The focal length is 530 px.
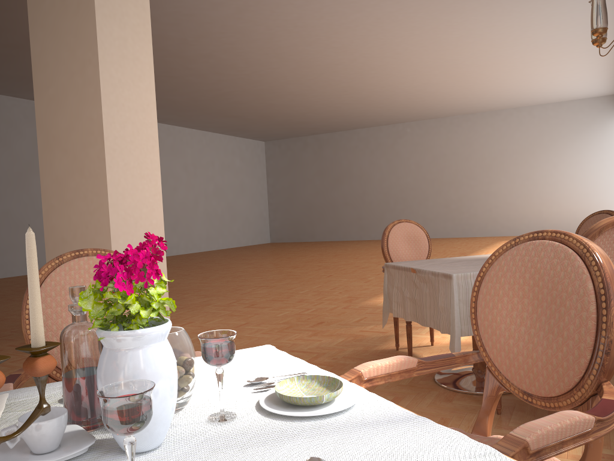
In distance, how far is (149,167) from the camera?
5039mm

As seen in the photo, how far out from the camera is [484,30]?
29.9 ft

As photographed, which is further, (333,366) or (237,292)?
(237,292)

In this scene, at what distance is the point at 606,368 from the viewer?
1.08m

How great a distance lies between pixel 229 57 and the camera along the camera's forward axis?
32.5 feet

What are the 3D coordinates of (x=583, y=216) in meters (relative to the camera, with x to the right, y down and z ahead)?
(8.26, -0.61, 15.87)

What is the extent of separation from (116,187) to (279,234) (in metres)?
16.3

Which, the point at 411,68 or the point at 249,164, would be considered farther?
the point at 249,164

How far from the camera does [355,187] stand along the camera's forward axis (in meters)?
19.3

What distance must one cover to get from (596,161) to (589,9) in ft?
27.6

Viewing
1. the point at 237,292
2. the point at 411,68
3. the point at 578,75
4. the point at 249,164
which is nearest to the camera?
the point at 237,292

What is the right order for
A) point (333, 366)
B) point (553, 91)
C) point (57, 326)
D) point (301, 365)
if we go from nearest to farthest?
point (301, 365) < point (57, 326) < point (333, 366) < point (553, 91)

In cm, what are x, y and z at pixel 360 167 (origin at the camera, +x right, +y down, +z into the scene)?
(191, -249, 1917)

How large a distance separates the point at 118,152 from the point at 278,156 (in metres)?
16.2

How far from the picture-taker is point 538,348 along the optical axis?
3.95 ft

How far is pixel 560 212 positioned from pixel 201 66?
11.6 m

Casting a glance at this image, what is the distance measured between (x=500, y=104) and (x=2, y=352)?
1496 cm

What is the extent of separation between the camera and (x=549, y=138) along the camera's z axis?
16179 mm

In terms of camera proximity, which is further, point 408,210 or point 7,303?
point 408,210

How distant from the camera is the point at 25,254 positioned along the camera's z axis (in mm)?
12056

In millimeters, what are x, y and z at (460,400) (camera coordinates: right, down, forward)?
(794, 844, 2754)

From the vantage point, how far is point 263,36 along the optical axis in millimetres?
8820

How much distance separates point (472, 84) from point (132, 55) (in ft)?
33.7
